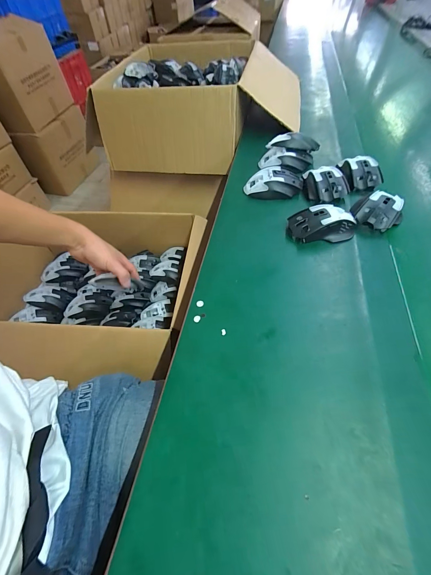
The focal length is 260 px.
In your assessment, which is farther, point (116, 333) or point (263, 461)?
point (116, 333)

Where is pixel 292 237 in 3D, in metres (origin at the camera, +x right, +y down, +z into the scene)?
(0.132, -0.086, 0.454)

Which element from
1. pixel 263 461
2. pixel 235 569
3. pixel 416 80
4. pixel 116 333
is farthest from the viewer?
pixel 416 80

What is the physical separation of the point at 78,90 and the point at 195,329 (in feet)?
8.337

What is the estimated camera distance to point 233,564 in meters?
0.223

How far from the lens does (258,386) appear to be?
1.023 ft

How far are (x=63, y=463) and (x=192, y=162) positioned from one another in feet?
2.231

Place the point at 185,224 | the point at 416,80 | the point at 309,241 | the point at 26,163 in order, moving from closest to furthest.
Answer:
the point at 309,241 < the point at 185,224 < the point at 416,80 < the point at 26,163

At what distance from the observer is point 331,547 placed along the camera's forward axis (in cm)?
22.3

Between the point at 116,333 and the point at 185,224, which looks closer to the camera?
the point at 116,333

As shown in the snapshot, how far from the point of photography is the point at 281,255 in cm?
43.9

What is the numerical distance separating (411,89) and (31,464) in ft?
6.230

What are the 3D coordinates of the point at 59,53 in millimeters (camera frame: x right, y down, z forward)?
(-1127, -1687, 1893)

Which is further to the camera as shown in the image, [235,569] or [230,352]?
[230,352]

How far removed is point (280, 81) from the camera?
35.98 inches

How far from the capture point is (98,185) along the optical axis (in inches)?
74.68

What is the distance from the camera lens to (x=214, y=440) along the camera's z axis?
0.285 meters

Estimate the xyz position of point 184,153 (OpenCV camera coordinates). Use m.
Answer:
(-0.081, -0.352, 0.689)

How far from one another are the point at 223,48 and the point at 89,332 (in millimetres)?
1027

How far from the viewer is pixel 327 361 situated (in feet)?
1.055

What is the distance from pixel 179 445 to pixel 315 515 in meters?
0.142

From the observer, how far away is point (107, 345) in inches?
21.06

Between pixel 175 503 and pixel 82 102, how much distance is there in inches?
104.12
